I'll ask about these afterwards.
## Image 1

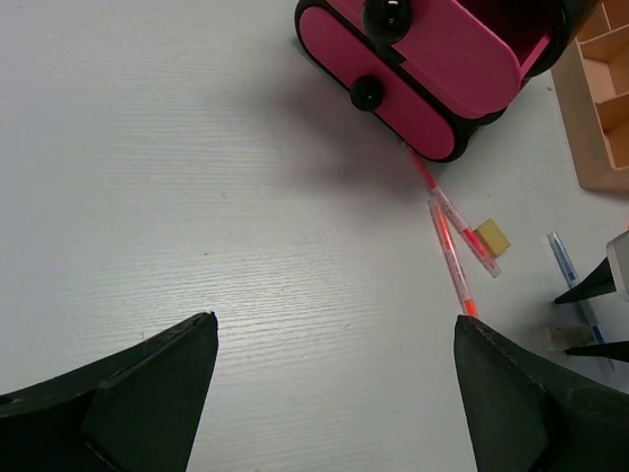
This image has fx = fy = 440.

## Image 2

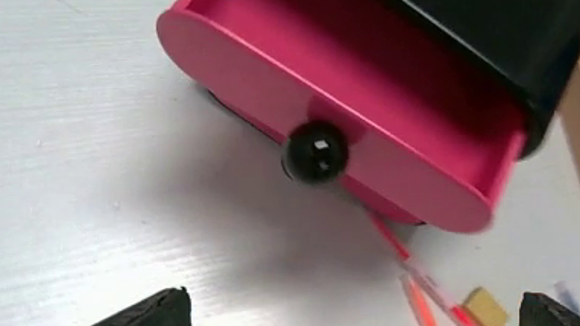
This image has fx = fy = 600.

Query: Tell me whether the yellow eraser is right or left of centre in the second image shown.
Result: Right.
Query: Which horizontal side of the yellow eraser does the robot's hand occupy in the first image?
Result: Left.
